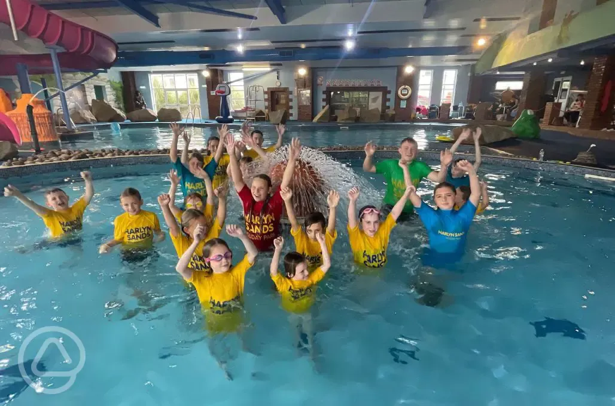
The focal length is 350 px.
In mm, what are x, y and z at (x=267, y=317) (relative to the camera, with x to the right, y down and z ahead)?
(-371, 1057, 3240)

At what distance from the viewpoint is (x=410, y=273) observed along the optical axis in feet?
13.0

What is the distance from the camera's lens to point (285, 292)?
3105 mm

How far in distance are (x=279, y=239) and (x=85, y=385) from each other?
177 cm

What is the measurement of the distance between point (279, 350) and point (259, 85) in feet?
83.2

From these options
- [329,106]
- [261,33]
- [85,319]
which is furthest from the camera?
[329,106]

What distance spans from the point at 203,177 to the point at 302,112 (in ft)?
72.7

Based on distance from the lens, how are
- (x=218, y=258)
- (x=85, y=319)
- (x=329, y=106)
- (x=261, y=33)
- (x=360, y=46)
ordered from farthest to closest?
1. (x=329, y=106)
2. (x=360, y=46)
3. (x=261, y=33)
4. (x=85, y=319)
5. (x=218, y=258)

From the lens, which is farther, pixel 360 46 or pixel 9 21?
pixel 360 46

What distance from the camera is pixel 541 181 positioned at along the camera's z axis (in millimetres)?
8195

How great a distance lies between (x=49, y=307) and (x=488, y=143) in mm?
12447

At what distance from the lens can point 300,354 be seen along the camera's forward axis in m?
2.90

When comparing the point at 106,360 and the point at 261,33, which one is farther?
the point at 261,33

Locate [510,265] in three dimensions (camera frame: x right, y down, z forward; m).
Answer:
(2.41, 0.75, 4.21)

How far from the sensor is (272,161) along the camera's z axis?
4.75 meters

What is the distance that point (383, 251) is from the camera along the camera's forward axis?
3561 millimetres

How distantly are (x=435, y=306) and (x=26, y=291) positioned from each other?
13.8ft

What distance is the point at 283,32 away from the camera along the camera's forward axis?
47.9ft

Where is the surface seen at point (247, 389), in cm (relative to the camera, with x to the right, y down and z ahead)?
(-44, 137, 259)

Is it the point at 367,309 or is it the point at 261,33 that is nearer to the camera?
the point at 367,309

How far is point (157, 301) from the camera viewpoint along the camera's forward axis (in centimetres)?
350

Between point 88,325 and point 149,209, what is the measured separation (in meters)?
3.47

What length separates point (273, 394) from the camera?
2.55m
